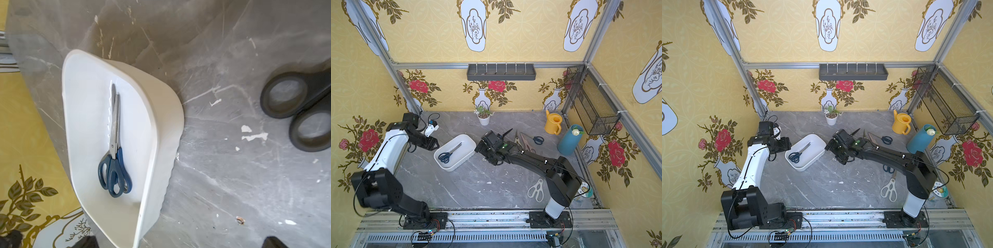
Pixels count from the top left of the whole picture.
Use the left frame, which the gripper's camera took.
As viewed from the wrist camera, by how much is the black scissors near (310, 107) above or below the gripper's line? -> 5.2 cm up
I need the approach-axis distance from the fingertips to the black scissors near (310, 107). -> 7.0 cm
